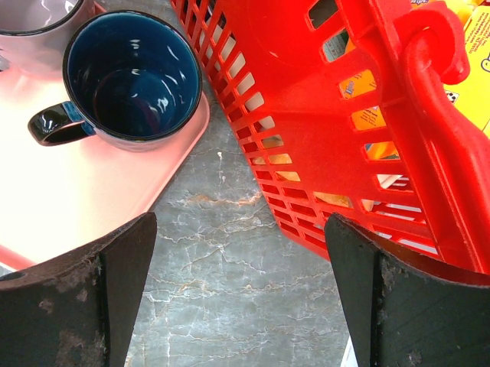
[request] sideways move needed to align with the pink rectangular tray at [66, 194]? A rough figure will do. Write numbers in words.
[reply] Left by fifteen centimetres.
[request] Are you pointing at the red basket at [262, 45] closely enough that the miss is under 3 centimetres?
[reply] No.
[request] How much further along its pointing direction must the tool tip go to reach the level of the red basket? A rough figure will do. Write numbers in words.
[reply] Nine centimetres.
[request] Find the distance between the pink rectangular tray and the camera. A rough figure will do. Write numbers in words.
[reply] Twenty-six centimetres.
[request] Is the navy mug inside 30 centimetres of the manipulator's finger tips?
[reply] Yes.
